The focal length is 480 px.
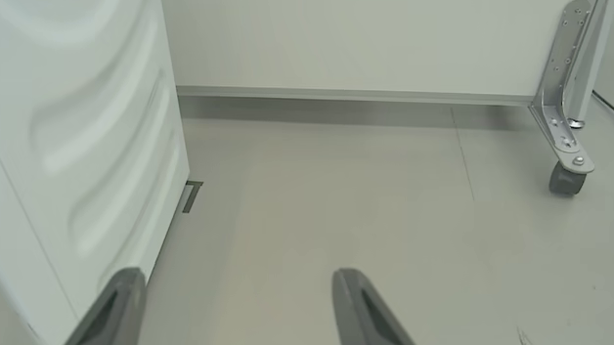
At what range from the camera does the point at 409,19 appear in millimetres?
901

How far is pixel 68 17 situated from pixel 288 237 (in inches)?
17.78

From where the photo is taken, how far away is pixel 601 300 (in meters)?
0.688

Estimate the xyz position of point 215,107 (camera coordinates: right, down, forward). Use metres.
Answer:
(-0.213, -0.145, 1.119)

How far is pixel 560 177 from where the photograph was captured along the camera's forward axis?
0.853 metres

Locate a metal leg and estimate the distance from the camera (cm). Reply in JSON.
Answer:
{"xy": [568, 82], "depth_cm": 95.6}

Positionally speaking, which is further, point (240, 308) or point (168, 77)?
point (168, 77)

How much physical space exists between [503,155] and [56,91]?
2.615ft

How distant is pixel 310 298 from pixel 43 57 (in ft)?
1.452

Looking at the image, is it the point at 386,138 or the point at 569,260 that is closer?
the point at 569,260

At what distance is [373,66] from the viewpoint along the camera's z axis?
3.113 ft

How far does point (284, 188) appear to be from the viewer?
873mm

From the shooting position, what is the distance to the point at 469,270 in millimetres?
723

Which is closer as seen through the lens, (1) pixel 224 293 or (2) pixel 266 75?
(1) pixel 224 293

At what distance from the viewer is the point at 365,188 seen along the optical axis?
0.877 metres

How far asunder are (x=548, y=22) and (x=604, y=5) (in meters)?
0.080

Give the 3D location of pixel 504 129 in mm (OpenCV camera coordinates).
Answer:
(369, -76, 1045)

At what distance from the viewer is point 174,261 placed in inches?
28.01
